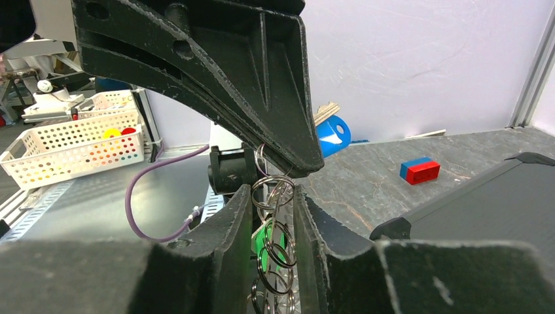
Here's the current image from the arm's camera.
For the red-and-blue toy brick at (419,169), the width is 1.9 inches.
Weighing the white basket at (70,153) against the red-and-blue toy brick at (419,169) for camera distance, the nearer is the red-and-blue toy brick.
